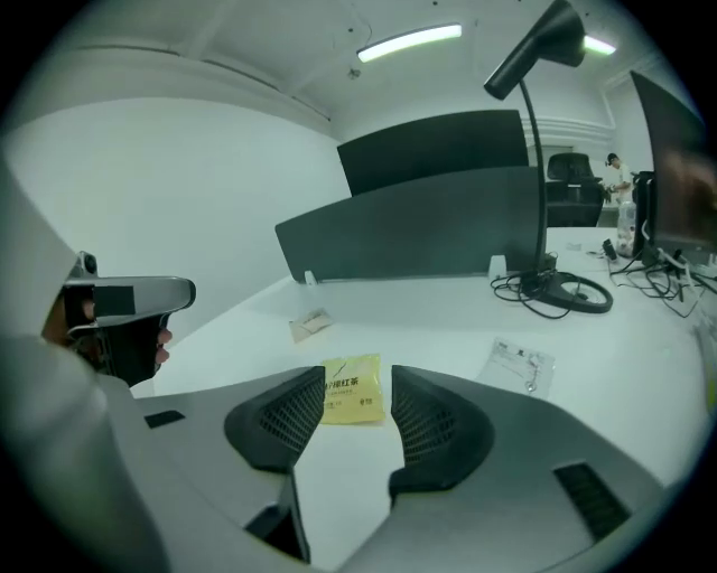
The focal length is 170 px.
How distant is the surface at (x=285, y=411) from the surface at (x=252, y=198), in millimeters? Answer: Approx. 1811 mm
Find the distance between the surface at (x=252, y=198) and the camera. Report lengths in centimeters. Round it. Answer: Approx. 135 cm
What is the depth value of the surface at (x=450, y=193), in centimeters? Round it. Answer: Approx. 32 cm
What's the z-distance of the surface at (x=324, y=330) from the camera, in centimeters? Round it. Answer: Approx. 34 cm
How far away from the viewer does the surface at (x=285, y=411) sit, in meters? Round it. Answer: Approx. 0.07 m
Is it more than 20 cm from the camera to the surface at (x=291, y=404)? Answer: No
